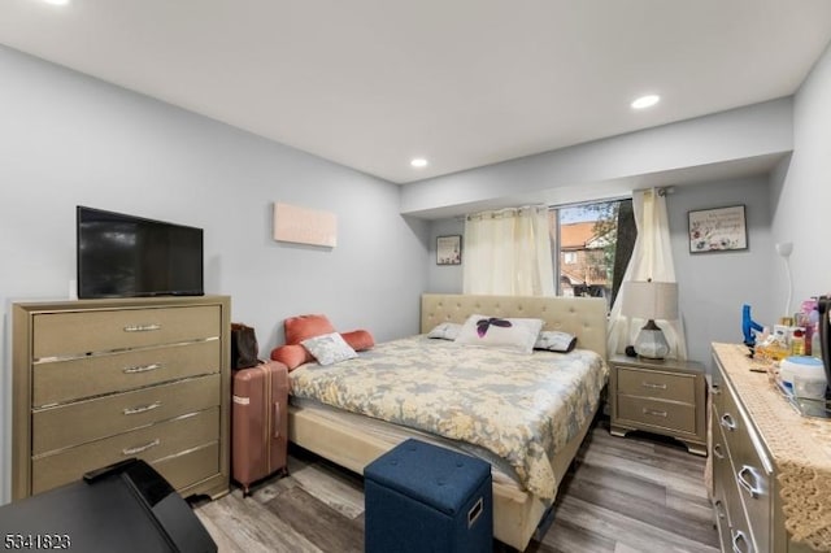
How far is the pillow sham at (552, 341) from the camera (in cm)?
323.6
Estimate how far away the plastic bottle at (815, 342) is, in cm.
141.1
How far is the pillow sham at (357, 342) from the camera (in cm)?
327.1
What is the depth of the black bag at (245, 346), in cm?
230.3
